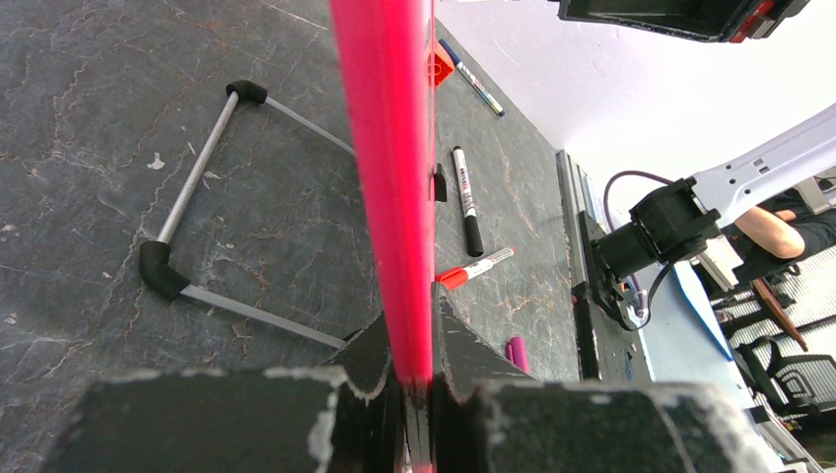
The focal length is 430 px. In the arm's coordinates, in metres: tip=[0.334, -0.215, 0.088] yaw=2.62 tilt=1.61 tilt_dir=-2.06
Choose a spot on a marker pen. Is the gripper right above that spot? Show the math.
Marker pen: pixel (456, 276)
Spot straight below the gripper: (302, 376)
Offset right in the picture: about 0.105 m
Offset up in the picture: about 0.109 m
Picture right, in the arm's axes = (cos(yaw), sin(yaw)) = (cos(2.62), sin(2.62)) = (-0.867, 0.498)
Picture up, in the arm's axes = (-sin(yaw), cos(yaw)) = (-0.498, -0.867)
Move = offset right * picture right + offset up * picture up = 0.105 * (-0.867, 0.498) + 0.109 * (-0.498, -0.867) = (-0.145, -0.042) m
Target = tip + move = (0.334, -0.215) + (-0.145, -0.042) = (0.189, -0.257) m
Distance to move = sqrt((-0.145)^2 + (-0.042)^2) = 0.151 m
Lined up (within 0.02 m)? 0.151 >= 0.02, so no
